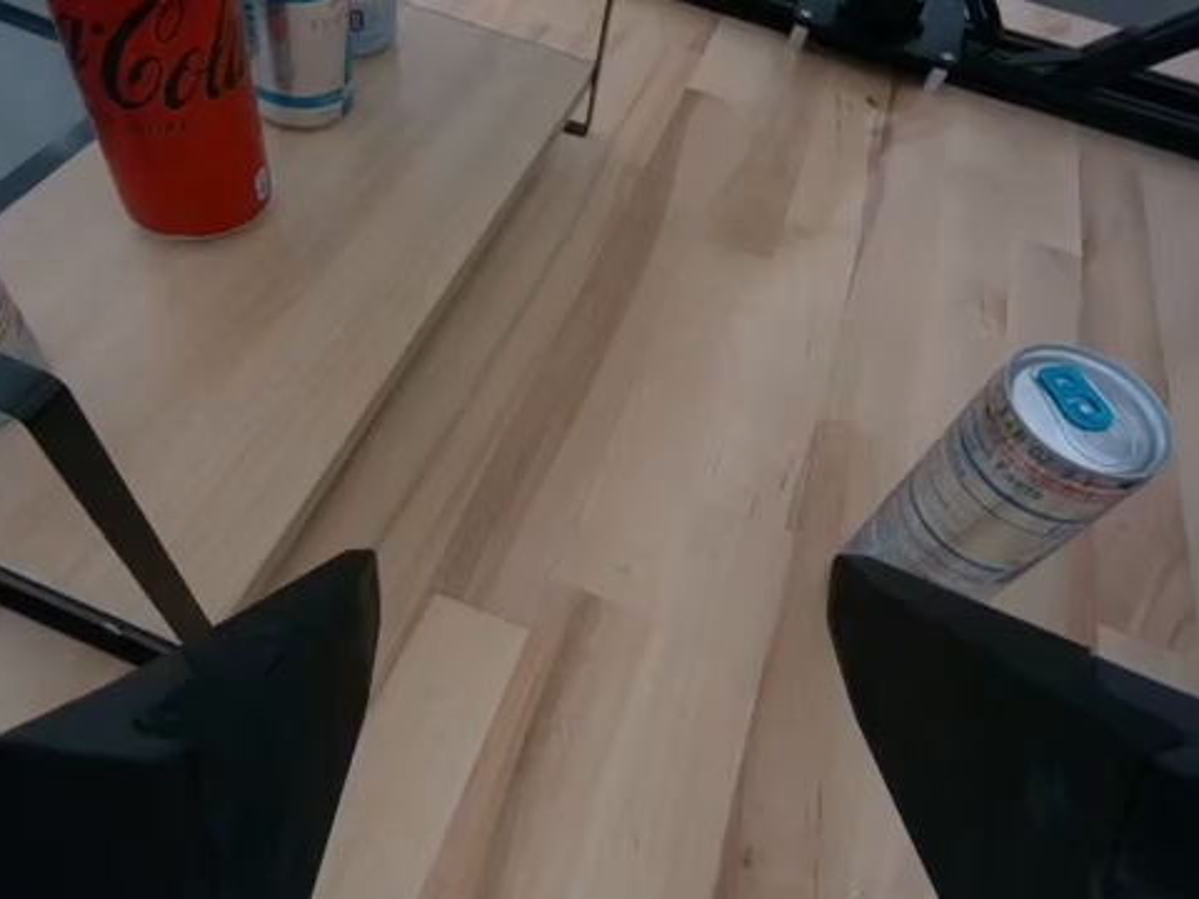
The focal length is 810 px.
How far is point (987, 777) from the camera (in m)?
0.076
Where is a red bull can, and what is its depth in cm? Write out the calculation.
Location: (1052, 448)
Edge pixels: (953, 424), (1068, 539)
Apparent span = sqrt((1068 - 953)**2 + (539 - 424)**2) = 163 px
True span ~ 5.0 cm
Distance = focal length * true span / apparent span = 810 * 5.0 / 163 = 24.8 cm
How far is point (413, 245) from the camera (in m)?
0.381
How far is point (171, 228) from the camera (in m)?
0.352
